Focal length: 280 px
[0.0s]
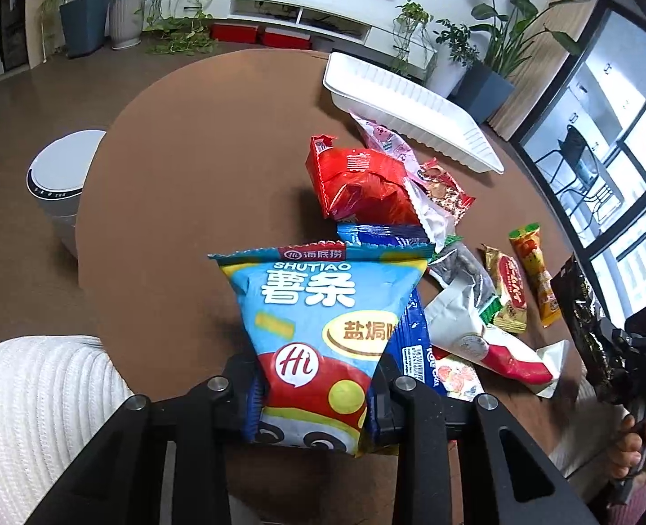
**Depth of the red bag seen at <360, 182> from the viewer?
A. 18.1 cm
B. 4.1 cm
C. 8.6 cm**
A.

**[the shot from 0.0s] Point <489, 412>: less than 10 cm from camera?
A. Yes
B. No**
A.

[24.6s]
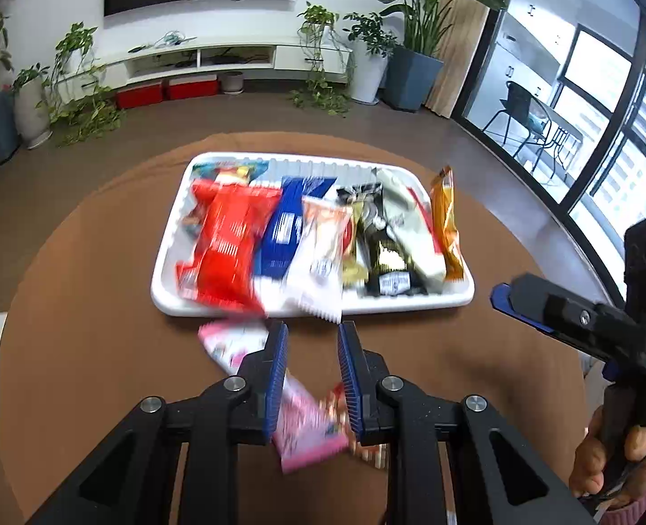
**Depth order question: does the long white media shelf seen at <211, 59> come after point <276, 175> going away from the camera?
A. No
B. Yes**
B.

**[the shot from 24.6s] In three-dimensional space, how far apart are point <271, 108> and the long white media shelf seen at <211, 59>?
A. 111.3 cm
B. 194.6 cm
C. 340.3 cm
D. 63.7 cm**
D.

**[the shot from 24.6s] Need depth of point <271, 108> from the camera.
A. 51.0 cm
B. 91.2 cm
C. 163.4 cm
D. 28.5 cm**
C.

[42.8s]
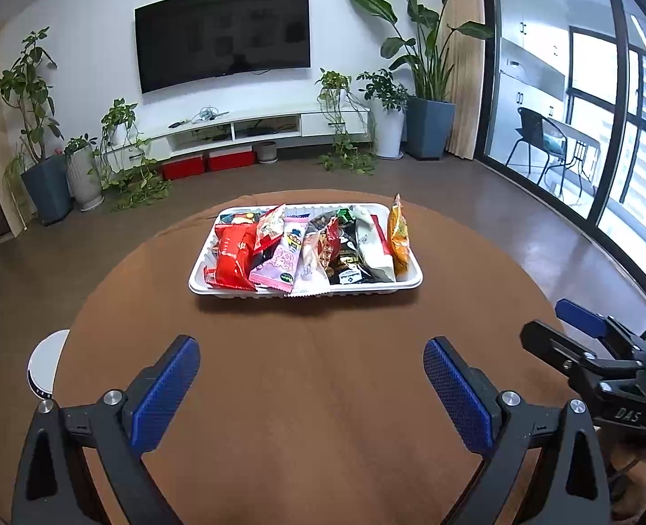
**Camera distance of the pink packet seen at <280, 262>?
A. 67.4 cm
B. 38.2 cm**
B.

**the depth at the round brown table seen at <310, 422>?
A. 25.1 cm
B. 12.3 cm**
A.

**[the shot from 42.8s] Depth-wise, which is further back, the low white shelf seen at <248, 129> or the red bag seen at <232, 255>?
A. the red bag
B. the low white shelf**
B.

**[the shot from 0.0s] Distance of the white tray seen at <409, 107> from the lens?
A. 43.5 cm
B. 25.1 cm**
A.

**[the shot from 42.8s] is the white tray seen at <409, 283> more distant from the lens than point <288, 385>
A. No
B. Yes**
B.

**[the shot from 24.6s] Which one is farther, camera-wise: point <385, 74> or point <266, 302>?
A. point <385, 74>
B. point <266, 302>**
A.

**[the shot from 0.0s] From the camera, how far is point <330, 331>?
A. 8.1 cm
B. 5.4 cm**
A.

